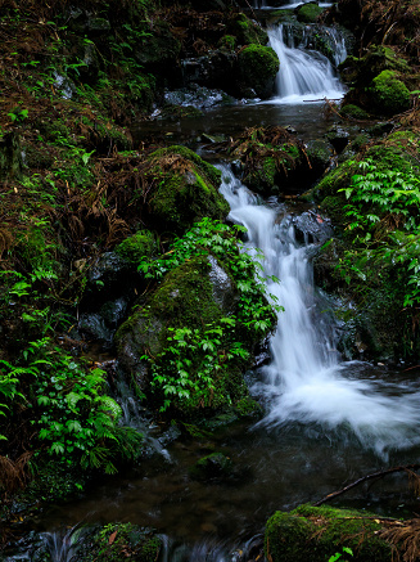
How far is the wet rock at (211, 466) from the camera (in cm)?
468.8
